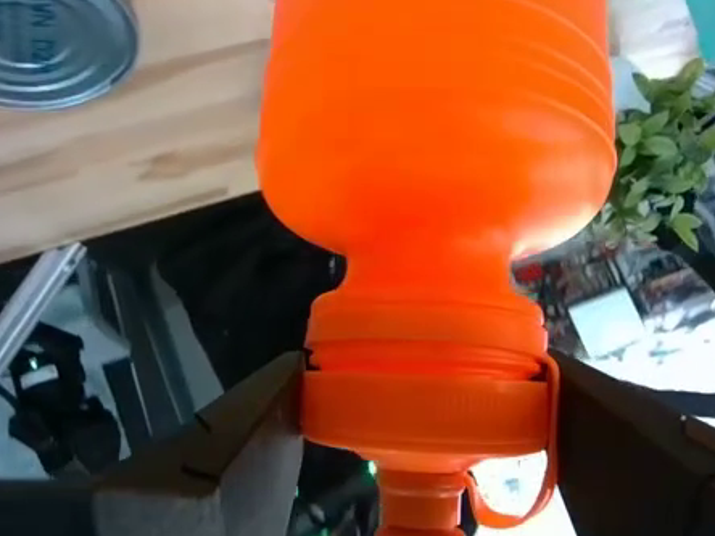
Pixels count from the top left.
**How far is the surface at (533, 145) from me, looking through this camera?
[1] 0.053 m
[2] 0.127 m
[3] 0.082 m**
3

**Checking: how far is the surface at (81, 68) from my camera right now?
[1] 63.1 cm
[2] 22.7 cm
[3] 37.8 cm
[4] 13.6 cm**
2

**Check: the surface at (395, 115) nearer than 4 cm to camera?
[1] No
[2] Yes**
1

